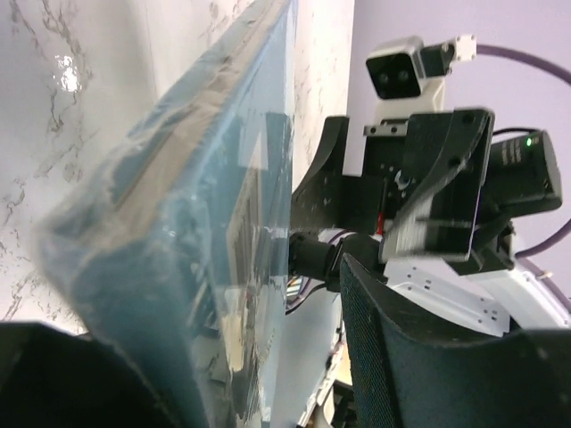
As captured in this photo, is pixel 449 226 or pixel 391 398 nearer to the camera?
pixel 391 398

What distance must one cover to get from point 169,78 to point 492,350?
297 mm

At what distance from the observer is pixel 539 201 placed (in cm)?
29.4

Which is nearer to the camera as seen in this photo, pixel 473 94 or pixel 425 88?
pixel 425 88

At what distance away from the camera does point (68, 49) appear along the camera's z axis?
20.6cm

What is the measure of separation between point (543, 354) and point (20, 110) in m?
0.243

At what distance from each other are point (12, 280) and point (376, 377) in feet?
0.712

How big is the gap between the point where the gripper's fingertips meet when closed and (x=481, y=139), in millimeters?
170

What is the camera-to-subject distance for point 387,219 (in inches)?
11.75

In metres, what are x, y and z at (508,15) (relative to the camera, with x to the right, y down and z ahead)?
(0.374, -0.345, 0.595)

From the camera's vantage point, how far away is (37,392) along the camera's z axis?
1.51 inches

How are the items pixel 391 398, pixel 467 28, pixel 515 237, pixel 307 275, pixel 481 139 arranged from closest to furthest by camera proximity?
1. pixel 391 398
2. pixel 481 139
3. pixel 515 237
4. pixel 307 275
5. pixel 467 28

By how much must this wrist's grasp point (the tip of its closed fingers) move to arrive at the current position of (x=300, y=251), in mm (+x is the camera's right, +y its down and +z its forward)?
(17, 38, 409)

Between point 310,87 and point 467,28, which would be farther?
point 467,28

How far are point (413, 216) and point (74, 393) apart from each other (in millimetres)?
198

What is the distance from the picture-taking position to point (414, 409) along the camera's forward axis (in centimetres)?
6.4

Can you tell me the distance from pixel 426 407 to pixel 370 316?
1.17 inches

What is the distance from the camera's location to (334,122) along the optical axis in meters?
0.310

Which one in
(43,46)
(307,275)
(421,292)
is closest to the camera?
(43,46)

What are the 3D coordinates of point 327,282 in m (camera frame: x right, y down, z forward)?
(0.057, 0.102, 0.537)

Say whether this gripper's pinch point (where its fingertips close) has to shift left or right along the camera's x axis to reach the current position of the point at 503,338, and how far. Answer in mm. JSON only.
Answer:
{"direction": "right", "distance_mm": 26}

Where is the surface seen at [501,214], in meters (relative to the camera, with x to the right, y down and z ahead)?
(0.195, -0.001, 0.320)

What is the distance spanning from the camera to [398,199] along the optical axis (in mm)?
296

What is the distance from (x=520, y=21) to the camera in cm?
59.1

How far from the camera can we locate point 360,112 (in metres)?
0.736

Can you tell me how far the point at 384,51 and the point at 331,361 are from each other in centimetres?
90.3

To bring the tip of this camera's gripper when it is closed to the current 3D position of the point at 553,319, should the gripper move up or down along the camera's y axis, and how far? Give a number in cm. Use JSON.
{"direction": "down", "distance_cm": 10.4}
